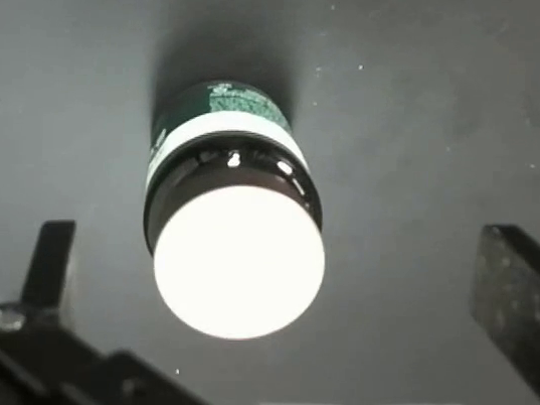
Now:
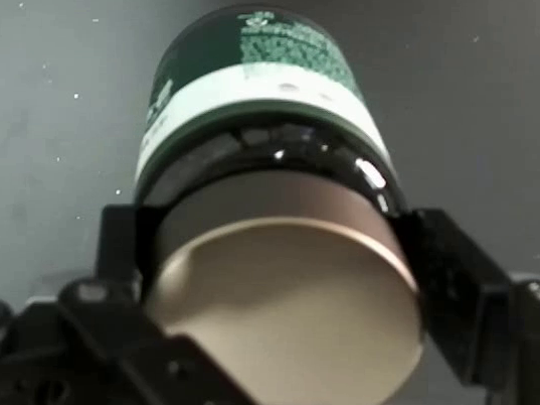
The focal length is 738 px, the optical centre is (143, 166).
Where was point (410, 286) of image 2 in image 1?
moved
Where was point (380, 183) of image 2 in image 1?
moved
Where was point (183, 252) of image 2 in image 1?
moved
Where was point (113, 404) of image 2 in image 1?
on the gripper
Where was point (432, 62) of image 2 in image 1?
out of view
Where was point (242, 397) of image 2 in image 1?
on the gripper
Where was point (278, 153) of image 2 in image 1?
moved
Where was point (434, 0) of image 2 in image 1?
out of view
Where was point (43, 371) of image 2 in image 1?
on the gripper
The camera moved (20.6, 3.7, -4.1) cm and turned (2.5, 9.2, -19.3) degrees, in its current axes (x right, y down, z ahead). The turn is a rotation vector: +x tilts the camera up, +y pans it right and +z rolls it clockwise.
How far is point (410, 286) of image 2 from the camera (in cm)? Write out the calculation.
Same point in image 1: it moved, so can't triangulate
Depth ≈ 14.1 cm
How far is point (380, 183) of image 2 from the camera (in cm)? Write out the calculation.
Same point in image 1: it moved, so can't triangulate
Depth ≈ 15.9 cm
